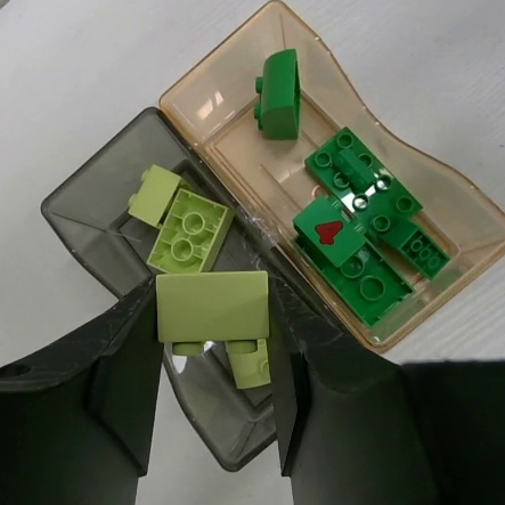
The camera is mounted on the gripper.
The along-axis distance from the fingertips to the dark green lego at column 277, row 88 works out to 123 mm.
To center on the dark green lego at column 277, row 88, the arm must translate right.
